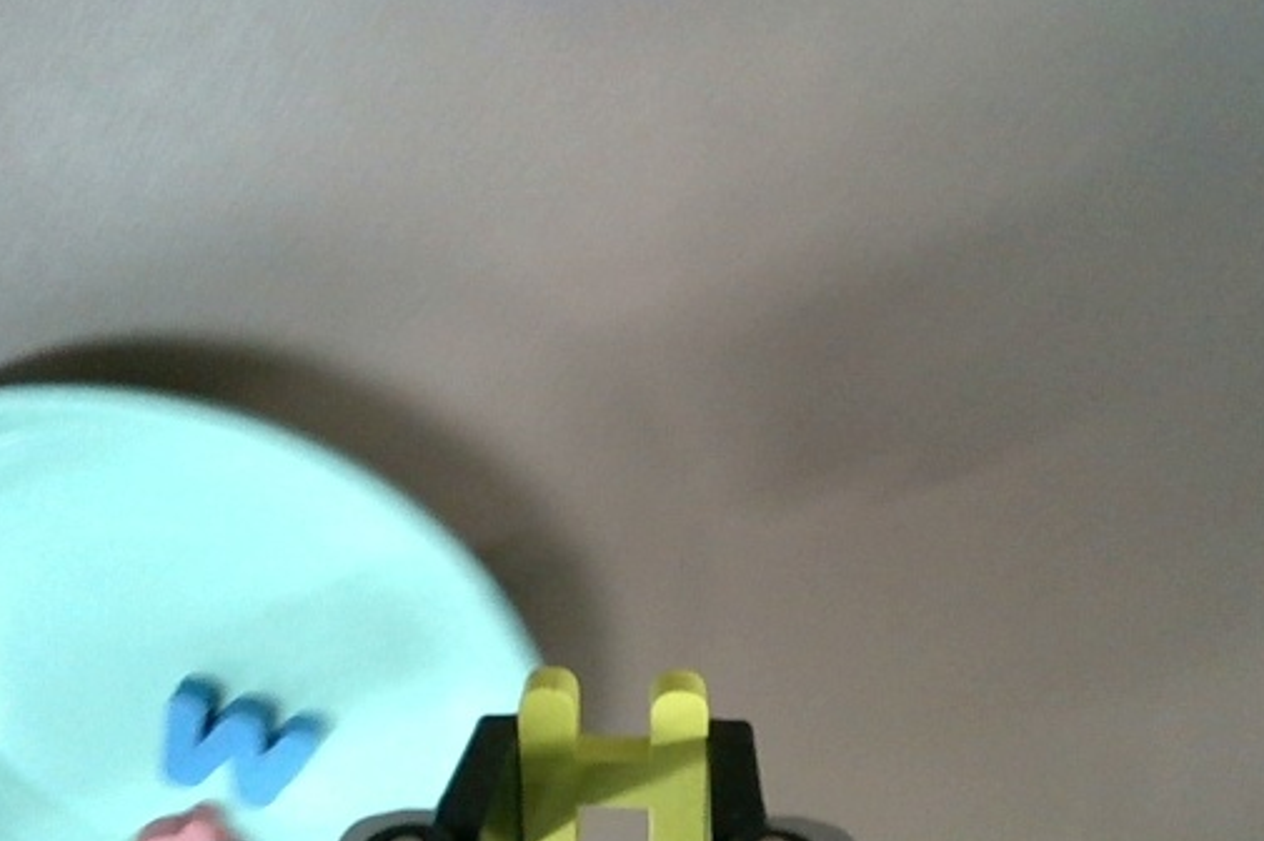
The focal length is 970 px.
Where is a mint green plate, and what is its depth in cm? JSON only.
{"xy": [66, 549], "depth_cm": 23.5}
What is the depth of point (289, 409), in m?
0.226
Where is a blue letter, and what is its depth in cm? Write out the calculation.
Position in the image: (244, 744)
Edge pixels: (164, 723), (305, 766)
Size in pixels = √((305 − 164)² + (766 − 723)²) = 147 px
True size ≈ 3.8 cm
Depth = focal length × true size ÷ size in pixels = 970 × 3.8 ÷ 147 = 25.1 cm
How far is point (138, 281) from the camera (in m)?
0.211
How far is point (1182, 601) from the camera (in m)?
0.268
